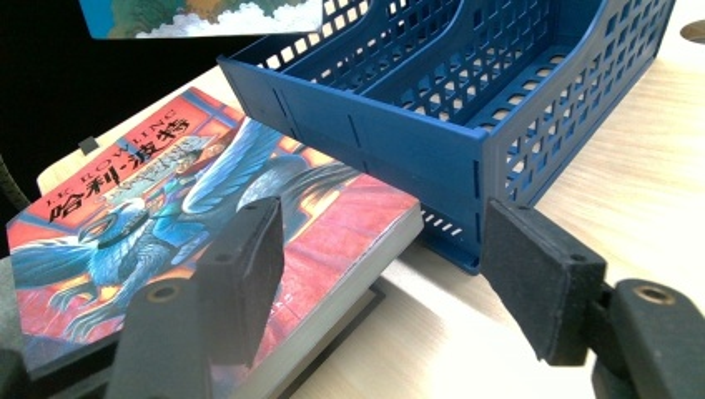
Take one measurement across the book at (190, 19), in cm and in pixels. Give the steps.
Real size ≈ 17.1 cm
Edge pixels: (85, 19), (321, 19)
Size in pixels = 321 - 85 = 236 px
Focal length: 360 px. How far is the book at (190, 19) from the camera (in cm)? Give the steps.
Distance from the camera = focal length × real size / size in pixels = 360 × 17.1 / 236 = 26.1 cm
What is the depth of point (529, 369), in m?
0.169
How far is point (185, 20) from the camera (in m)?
0.267
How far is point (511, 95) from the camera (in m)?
0.308
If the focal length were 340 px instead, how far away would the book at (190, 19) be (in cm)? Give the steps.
Distance from the camera = focal length × real size / size in pixels = 340 × 17.1 / 236 = 24.6 cm
